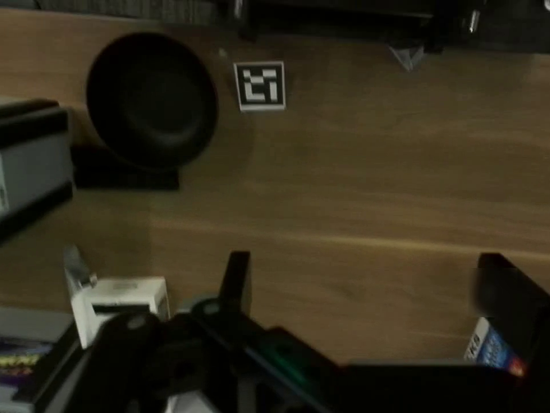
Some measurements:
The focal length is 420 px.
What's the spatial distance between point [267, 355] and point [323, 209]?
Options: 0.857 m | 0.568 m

0.568 m

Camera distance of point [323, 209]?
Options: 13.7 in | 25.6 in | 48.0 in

25.6 in

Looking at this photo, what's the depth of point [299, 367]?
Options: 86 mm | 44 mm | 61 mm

86 mm

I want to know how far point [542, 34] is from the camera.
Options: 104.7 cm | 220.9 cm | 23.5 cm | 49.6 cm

49.6 cm

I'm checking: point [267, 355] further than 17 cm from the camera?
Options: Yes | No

No

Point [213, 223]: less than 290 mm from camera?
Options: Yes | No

No

